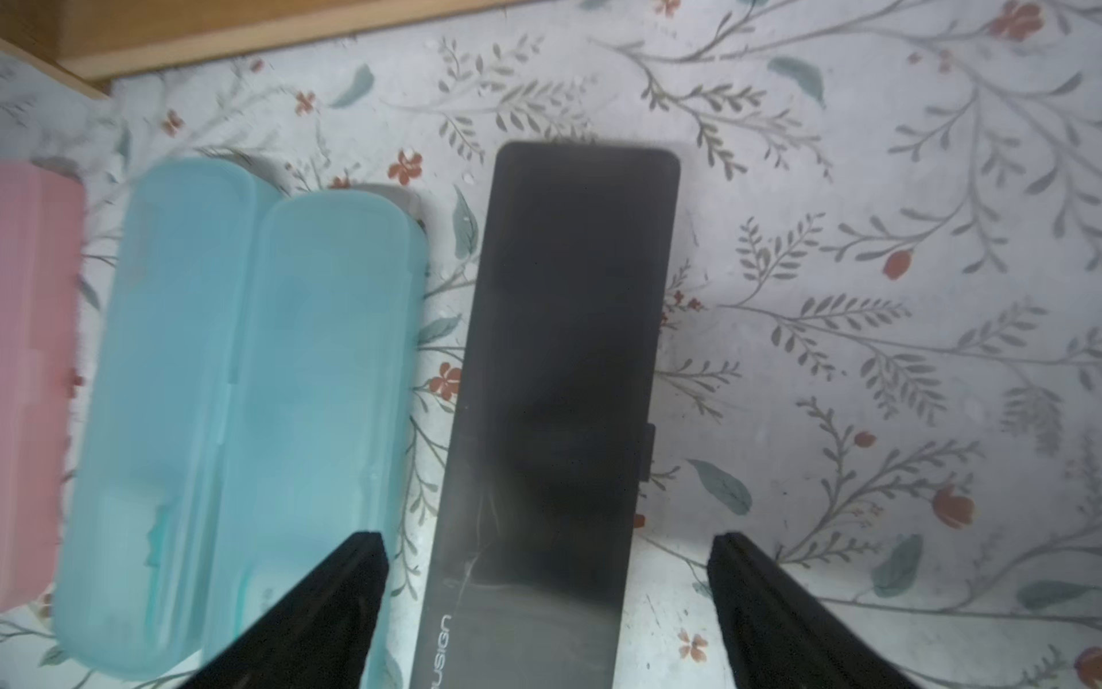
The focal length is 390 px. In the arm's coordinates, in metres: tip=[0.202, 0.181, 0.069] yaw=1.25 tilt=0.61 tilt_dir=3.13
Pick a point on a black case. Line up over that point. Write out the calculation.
Black case: pixel (548, 455)
Going straight down, the gripper lands at: (572, 508)
Gap right in the picture ≈ -0.009 m
Gap up in the picture ≈ 0.016 m
Picture right, in the arm's axes = (cos(yaw), sin(yaw)) = (cos(1.25), sin(1.25)) = (0.315, 0.949)
Picture up, in the arm's axes = (-sin(yaw), cos(yaw)) = (-0.949, 0.315)
Move = gap right * picture right + gap up * picture up = -0.009 * (0.315, 0.949) + 0.016 * (-0.949, 0.315) = (-0.018, -0.004) m
Goal = tip + move = (0.202, 0.181) + (-0.018, -0.004) = (0.184, 0.177) m
Length of the move = sqrt((-0.018)^2 + (-0.004)^2) = 0.018 m
Already lined up (within 0.02 m)? 0.018 < 0.02, so yes
